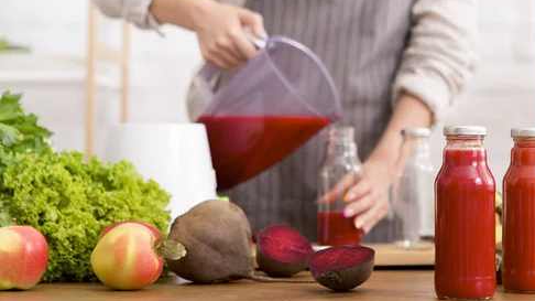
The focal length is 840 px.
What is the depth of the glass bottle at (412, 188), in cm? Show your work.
Opposite edges: (415, 127), (412, 249)
Real size ≈ 22.7 cm
Size in pixels = √((415 − 412)² + (249 − 127)²) = 122 px
Distance from the camera = focal length × real size ÷ size in pixels = 840 × 22.7 ÷ 122 = 156.3 cm
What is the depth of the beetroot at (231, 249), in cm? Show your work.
Opposite edges: (185, 279), (310, 280)
Real size ≈ 14.0 cm
Size in pixels = √((310 − 185)² + (280 − 279)²) = 125 px
Distance from the camera = focal length × real size ÷ size in pixels = 840 × 14.0 ÷ 125 = 94.1 cm
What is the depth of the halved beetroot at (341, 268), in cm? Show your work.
Opposite edges: (308, 267), (374, 267)
Real size ≈ 6.9 cm
Size in pixels = 374 − 308 = 66 px
Distance from the camera = focal length × real size ÷ size in pixels = 840 × 6.9 ÷ 66 = 87.8 cm
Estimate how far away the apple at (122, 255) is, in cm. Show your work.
Opposite edges: (90, 258), (163, 259)
Real size ≈ 7.8 cm
Size in pixels = √((163 − 90)² + (259 − 258)²) = 73 px
Distance from the camera = focal length × real size ÷ size in pixels = 840 × 7.8 ÷ 73 = 89.8 cm
